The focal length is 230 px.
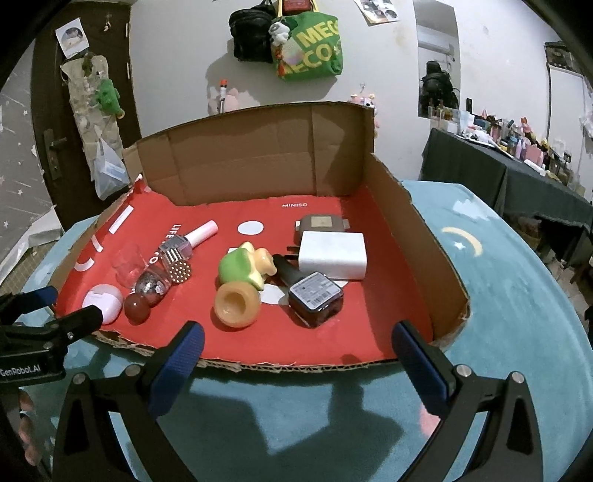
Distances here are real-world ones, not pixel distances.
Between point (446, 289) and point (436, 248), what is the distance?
2.6 cm

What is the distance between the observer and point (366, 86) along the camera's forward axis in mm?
919

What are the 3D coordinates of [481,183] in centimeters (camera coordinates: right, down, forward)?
(75.1, -30.1, 65.9)

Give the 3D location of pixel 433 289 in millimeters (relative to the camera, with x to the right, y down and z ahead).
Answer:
(87, 21, 126)

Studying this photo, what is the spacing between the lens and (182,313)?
0.18 meters

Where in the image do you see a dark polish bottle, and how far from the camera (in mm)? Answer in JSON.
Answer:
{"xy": [314, 296], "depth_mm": 162}

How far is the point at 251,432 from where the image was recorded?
0.11 m

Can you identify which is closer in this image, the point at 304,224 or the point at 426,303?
the point at 426,303

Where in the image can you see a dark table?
(518, 173)

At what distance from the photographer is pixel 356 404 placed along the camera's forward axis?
11.9cm

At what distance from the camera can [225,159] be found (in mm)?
293

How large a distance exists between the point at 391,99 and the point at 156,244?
1.30 meters

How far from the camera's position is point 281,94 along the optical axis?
3.243 ft

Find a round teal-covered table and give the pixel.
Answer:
(518,281)

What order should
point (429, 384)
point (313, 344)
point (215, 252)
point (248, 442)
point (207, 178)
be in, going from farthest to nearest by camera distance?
point (207, 178) → point (215, 252) → point (313, 344) → point (248, 442) → point (429, 384)

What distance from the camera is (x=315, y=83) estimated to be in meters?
0.94

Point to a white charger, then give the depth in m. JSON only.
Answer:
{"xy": [332, 253], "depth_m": 0.191}

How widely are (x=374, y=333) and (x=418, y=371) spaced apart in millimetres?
82

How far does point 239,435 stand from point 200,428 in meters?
0.03

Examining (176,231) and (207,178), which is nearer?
(176,231)

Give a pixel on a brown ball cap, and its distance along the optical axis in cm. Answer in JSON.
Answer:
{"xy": [136, 308], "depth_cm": 16.0}

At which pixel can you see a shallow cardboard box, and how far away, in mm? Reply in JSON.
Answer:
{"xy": [258, 155], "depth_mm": 290}

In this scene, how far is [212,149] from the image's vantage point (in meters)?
0.28
